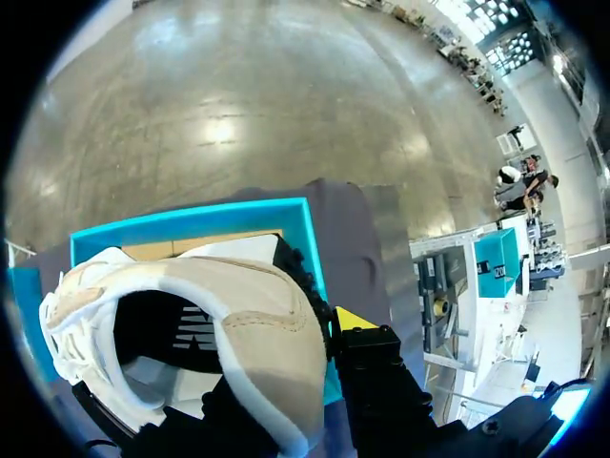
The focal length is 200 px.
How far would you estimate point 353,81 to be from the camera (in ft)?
5.723

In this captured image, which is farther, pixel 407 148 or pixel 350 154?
pixel 407 148

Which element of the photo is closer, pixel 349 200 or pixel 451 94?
pixel 349 200

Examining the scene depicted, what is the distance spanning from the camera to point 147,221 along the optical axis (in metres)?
0.175

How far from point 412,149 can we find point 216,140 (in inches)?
73.65

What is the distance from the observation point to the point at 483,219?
2311mm

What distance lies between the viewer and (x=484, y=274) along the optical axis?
687mm

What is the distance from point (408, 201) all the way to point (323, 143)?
0.900 meters

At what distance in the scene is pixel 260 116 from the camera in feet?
4.178

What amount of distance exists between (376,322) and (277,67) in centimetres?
212.8

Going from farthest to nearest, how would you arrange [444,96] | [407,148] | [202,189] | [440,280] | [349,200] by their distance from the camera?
[444,96]
[407,148]
[202,189]
[440,280]
[349,200]

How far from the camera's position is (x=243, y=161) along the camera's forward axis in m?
1.183

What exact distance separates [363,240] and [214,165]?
43.63 inches

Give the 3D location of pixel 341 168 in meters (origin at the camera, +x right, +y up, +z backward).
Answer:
(0.177, 0.498, -1.451)

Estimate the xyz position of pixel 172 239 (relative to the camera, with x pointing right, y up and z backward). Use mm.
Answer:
(-255, -10, -283)

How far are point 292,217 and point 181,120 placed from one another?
4.777 feet

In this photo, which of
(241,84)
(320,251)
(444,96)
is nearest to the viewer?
(320,251)

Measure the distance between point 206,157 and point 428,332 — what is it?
1800 mm

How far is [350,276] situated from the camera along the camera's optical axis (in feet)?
1.365

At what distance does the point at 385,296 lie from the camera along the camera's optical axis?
1.451ft

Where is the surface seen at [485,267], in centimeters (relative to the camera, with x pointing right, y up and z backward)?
(77.5, -15.3, -68.1)

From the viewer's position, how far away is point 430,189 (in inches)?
72.27

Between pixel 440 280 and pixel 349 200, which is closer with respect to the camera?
pixel 349 200
